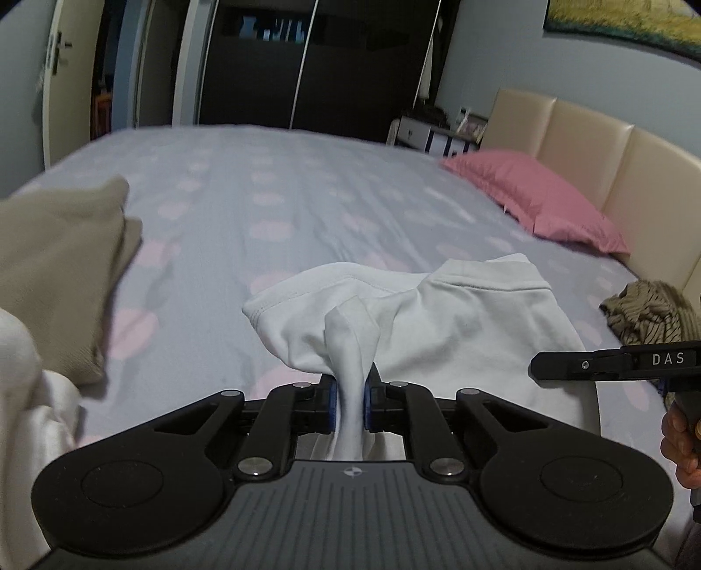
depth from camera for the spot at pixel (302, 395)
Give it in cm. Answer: About 10.3 cm.
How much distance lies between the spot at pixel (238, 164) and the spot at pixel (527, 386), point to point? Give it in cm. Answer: About 79.8 cm.
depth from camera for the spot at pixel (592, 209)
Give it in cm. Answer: About 88.2 cm.
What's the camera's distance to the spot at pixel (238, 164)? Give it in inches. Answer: About 29.5 in.
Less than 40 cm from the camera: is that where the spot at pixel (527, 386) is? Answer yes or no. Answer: Yes.
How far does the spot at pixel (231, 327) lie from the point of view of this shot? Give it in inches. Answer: About 11.9 in.
